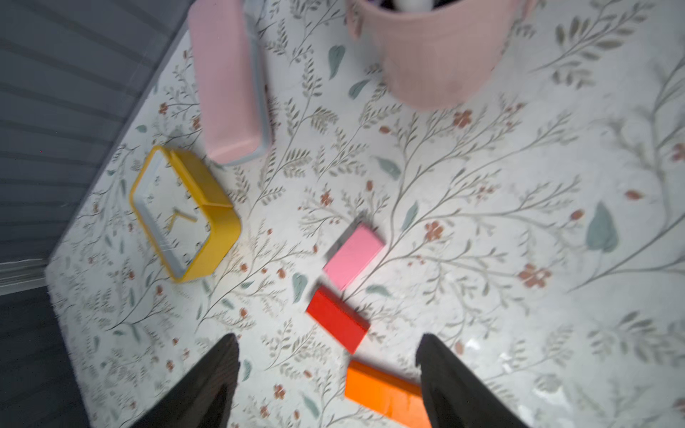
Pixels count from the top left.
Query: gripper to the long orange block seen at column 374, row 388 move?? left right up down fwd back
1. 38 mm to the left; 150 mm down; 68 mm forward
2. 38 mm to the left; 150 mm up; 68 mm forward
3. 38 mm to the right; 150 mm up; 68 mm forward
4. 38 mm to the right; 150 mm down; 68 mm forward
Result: 4
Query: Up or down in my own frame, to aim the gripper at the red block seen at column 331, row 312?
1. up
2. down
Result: 2
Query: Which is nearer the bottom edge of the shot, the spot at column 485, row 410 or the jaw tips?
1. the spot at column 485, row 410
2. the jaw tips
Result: 1
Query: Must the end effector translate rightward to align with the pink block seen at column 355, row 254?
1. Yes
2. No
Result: 1
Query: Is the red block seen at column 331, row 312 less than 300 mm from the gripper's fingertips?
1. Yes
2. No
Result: 1
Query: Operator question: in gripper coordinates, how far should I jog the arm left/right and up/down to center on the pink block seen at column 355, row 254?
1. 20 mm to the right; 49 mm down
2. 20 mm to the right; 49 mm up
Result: 1
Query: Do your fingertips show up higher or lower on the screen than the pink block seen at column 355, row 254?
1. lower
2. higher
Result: 1
